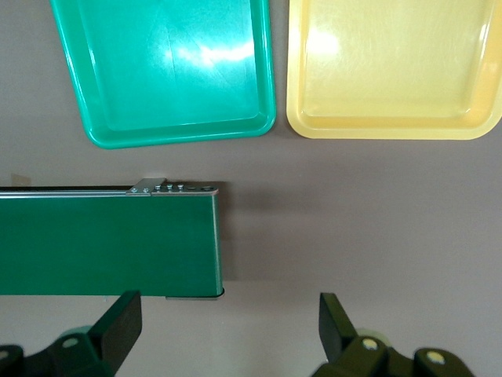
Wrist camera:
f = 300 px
How far should the hand move laterally to line up with the green tray near (173, 71) in cm? A rough figure will do. Answer in JSON. Use signs: + is left. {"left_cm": 9}
sideways offset the yellow tray near (382, 68) vs gripper
Measure in cm. A rough figure will do. Answer in JSON. Use signs: + is left. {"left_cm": -18}
Given the gripper's current pointing direction, how far ahead of the fingertips is the yellow tray near (382, 68) in cm? A rough figure will do. Answer in JSON. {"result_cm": 24}
